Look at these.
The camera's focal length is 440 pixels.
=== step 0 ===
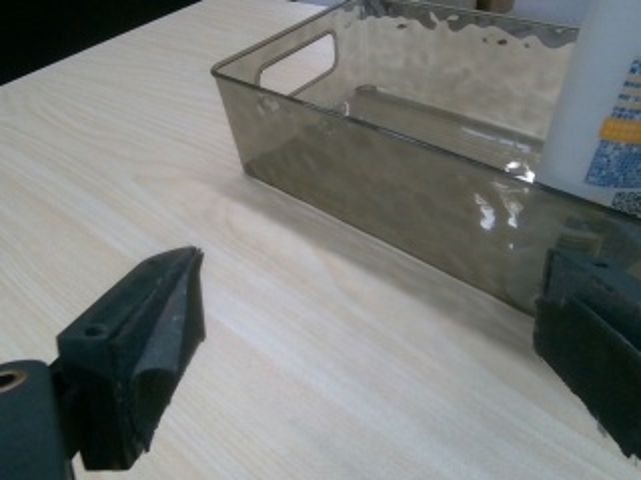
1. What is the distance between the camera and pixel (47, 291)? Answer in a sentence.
Relative to the camera, pixel (47, 291) sits at a depth of 0.257 m.
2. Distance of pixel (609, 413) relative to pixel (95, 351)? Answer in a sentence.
The estimated distance from pixel (609, 413) to pixel (95, 351) is 0.086 m.
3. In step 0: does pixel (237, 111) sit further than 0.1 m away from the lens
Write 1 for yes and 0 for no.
1
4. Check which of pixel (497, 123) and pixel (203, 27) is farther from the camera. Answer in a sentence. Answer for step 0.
Of the two, pixel (497, 123) and pixel (203, 27), the farther is pixel (203, 27).
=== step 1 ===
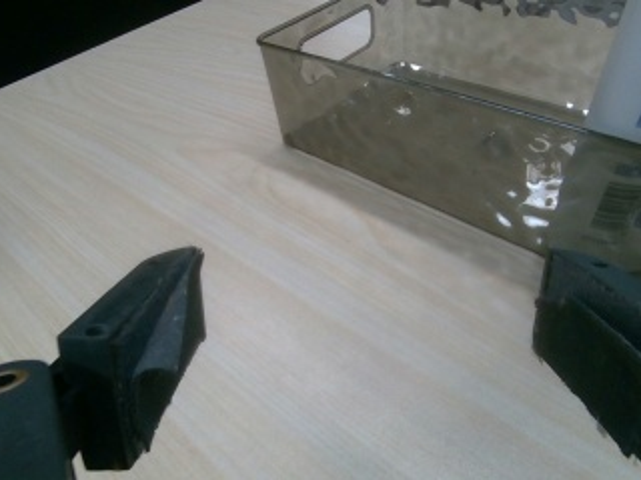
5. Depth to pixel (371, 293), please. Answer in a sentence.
The camera is separated from pixel (371, 293) by 0.220 m.
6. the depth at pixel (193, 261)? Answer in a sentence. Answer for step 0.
Seen from the camera, pixel (193, 261) lies at a depth of 0.092 m.
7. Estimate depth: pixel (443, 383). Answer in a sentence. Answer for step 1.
The photo places pixel (443, 383) at a depth of 0.183 m.
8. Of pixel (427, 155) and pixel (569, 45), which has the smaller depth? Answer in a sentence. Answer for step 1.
Between pixel (427, 155) and pixel (569, 45), the one closer to the camera is pixel (427, 155).
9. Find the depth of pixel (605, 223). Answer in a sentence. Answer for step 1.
Pixel (605, 223) appears at a camera distance of 0.182 m.
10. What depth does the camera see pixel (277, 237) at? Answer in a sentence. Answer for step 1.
The depth at pixel (277, 237) is 0.258 m.
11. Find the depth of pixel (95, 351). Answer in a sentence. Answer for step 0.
Measured from the camera, pixel (95, 351) is 0.063 m away.
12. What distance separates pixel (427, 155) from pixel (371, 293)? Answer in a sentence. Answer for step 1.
The real-world distance between pixel (427, 155) and pixel (371, 293) is approximately 0.078 m.
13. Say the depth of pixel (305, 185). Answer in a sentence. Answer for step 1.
The depth of pixel (305, 185) is 0.288 m.
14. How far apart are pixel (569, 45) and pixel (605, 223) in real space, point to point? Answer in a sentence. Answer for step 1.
The segment joining pixel (569, 45) and pixel (605, 223) has a length of 0.178 m.
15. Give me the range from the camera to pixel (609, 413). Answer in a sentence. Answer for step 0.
Pixel (609, 413) has a depth from the camera of 0.075 m.
